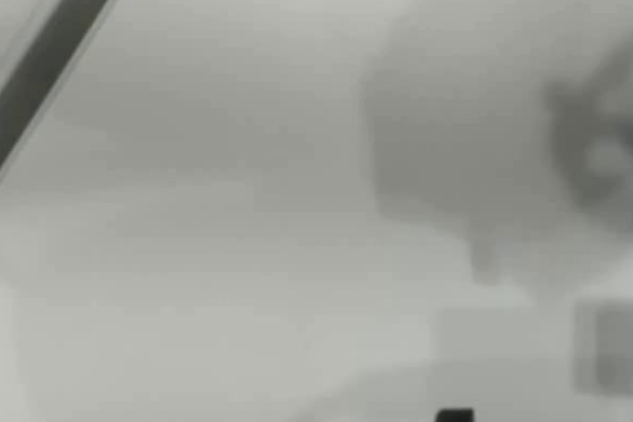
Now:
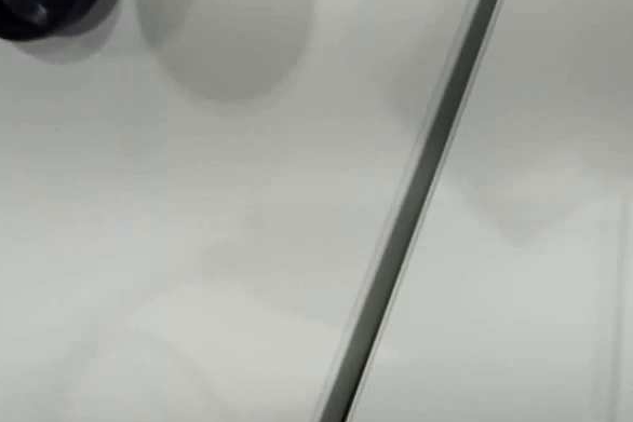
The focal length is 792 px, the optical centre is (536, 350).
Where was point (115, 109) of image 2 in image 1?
out of view
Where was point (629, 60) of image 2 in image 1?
out of view
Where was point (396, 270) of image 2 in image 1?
out of view
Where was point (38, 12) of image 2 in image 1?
out of view
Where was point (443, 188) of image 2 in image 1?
out of view
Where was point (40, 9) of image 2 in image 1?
out of view
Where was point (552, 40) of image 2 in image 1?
out of view
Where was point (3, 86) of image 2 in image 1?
out of view
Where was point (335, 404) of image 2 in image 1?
out of view
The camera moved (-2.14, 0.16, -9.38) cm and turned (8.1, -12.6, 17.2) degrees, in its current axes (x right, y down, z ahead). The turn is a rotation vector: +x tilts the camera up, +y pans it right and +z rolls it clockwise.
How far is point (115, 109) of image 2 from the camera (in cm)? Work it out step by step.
In image 1: out of view, so can't triangulate
Estimated depth ≈ 34.1 cm
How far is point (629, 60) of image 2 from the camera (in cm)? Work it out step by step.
In image 1: out of view, so can't triangulate
Estimated depth ≈ 27.7 cm
